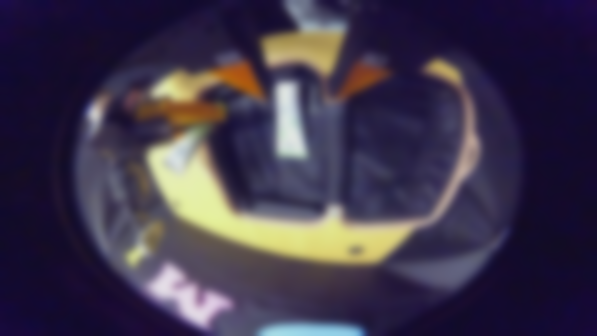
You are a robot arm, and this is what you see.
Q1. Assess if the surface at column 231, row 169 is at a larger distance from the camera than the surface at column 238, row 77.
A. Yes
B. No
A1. A

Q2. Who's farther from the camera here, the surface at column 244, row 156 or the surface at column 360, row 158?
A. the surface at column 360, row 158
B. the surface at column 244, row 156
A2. B

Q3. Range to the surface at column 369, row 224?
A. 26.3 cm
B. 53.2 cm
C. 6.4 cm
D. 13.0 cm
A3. A

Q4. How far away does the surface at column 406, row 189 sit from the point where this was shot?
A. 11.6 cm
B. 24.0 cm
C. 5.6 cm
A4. B

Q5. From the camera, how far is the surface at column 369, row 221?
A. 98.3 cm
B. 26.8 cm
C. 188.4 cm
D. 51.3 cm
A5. B

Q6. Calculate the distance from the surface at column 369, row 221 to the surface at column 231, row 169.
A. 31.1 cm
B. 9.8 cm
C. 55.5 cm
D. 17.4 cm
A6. A

